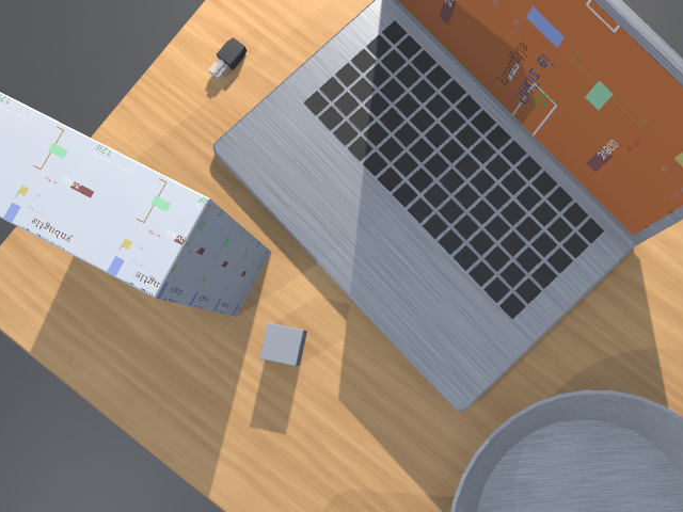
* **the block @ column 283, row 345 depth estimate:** 614 millimeters
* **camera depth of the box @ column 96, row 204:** 432 millimeters
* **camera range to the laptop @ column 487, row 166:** 640 millimeters
